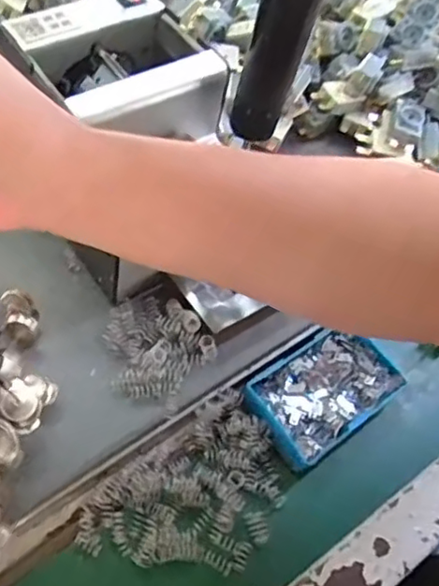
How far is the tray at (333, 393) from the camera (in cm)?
46.6
